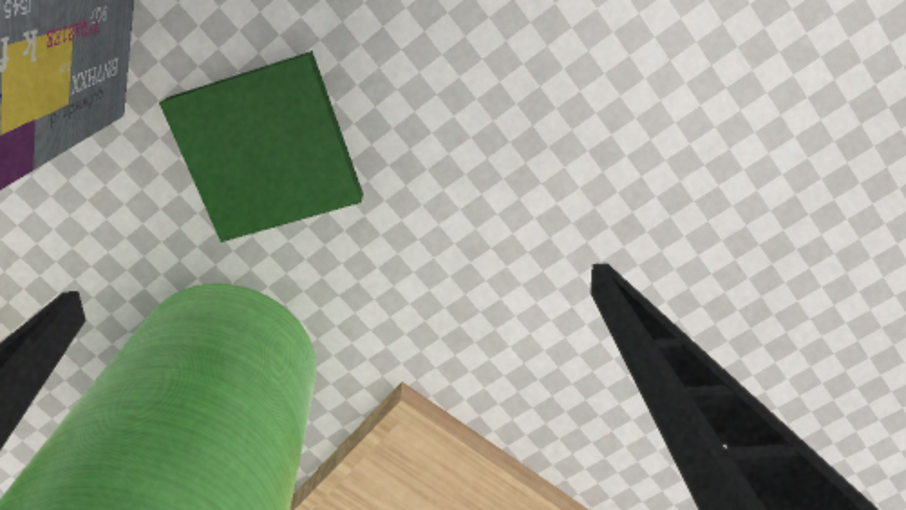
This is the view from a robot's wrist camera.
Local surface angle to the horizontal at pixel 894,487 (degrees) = 0 deg
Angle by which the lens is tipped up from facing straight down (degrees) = 26 deg
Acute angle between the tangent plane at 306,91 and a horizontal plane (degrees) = 0 deg
